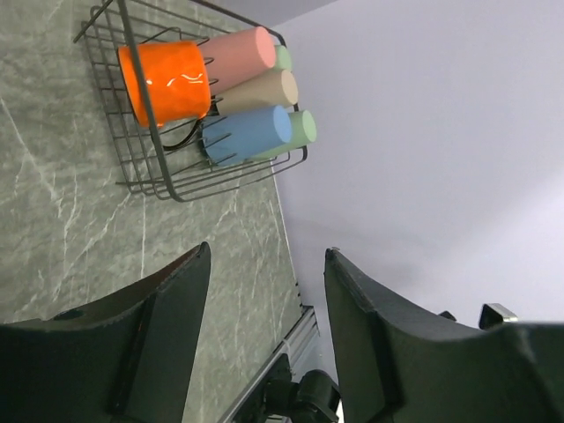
If the robot picked up the orange mug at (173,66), would it need to carry it left or right to reach the light blue cup? Answer in JSON. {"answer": "right"}
If the rack at (182,175) were pushed to the orange mug, would it move closer to the viewer or farther from the viewer? Answer in JSON. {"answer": "closer"}
if the fingers only open to 0.029 m, is the light blue cup narrow enough for them? Answer in JSON. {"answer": false}
To bring the light blue cup over to the orange mug, does the robot need to move it down or up in the image? Answer in JSON. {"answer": "up"}
